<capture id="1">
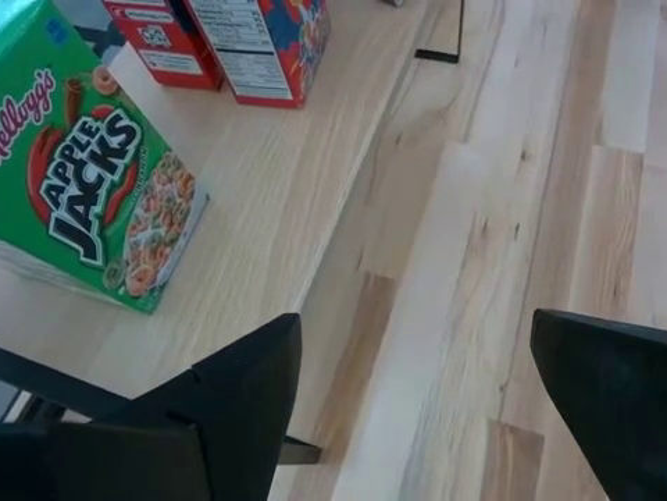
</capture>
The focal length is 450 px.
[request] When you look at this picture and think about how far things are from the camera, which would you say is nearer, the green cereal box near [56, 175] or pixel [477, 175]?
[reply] the green cereal box near [56, 175]
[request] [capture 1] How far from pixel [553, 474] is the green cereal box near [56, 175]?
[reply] roughly 0.327m
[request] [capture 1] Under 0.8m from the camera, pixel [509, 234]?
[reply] yep
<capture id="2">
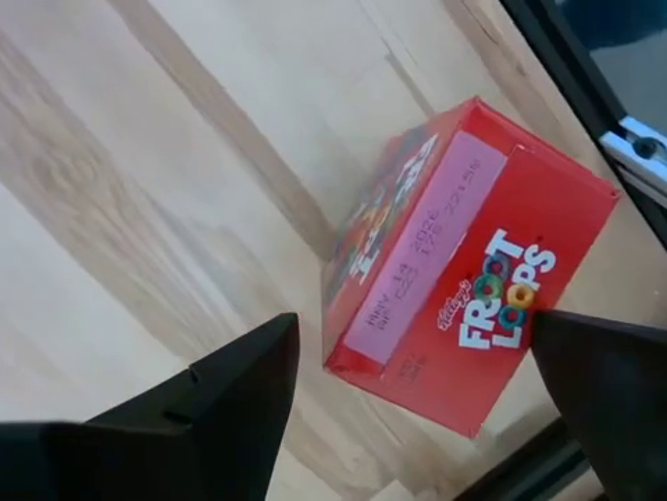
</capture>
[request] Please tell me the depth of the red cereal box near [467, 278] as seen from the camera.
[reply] roughly 0.098m
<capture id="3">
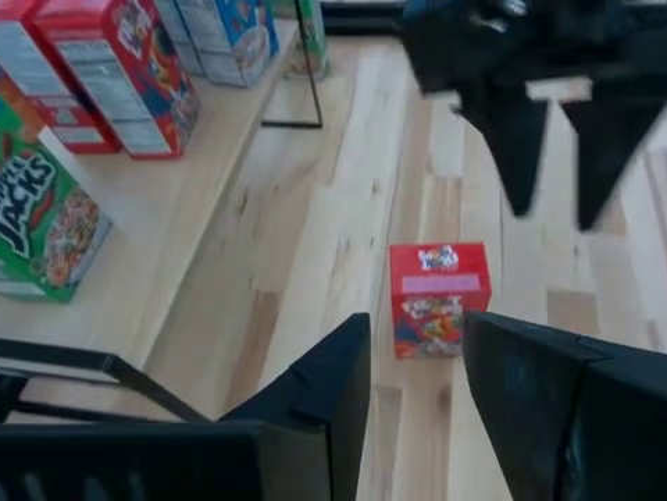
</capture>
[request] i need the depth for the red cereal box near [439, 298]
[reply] roughly 0.320m
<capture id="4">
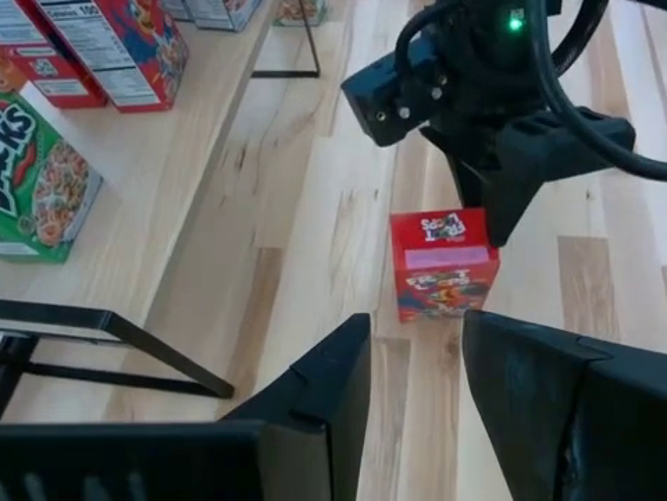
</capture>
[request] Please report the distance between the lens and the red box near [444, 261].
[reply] roughly 0.306m
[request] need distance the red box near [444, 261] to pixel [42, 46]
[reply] roughly 0.314m
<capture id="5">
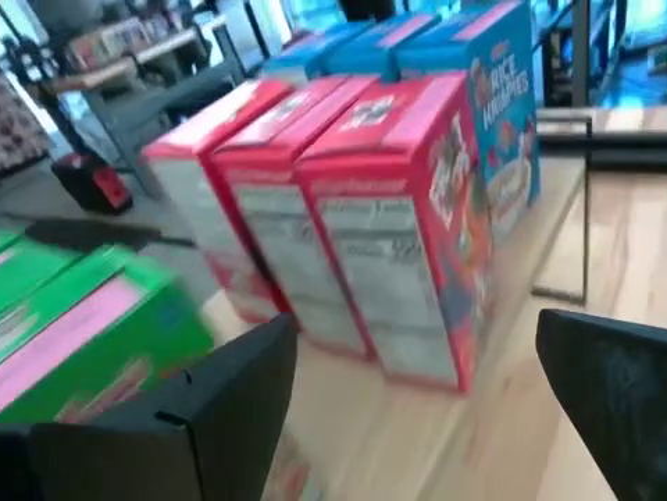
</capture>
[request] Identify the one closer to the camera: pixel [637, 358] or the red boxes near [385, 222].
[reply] pixel [637, 358]
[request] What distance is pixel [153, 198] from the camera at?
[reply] roughly 3.132m
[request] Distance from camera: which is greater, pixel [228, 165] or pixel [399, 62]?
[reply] pixel [399, 62]
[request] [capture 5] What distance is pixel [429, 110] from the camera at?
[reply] roughly 0.161m
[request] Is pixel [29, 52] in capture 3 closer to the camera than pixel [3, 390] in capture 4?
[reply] yep
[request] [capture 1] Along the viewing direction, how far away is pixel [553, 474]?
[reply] roughly 0.289m
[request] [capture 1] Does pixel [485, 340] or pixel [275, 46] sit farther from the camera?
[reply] pixel [485, 340]
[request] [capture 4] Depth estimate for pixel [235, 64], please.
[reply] roughly 0.379m
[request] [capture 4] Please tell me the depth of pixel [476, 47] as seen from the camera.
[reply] roughly 0.228m
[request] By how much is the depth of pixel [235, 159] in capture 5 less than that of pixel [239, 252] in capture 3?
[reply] 0.324m
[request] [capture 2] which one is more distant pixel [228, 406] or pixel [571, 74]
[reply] pixel [571, 74]
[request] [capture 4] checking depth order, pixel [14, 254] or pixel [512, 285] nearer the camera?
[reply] pixel [14, 254]
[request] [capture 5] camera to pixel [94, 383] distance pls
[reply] roughly 0.112m
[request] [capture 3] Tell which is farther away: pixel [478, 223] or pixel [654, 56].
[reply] pixel [478, 223]
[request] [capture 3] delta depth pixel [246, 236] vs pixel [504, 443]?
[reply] roughly 0.438m
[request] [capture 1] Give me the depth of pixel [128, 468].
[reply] roughly 0.045m
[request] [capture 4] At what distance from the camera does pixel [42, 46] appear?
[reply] roughly 0.327m
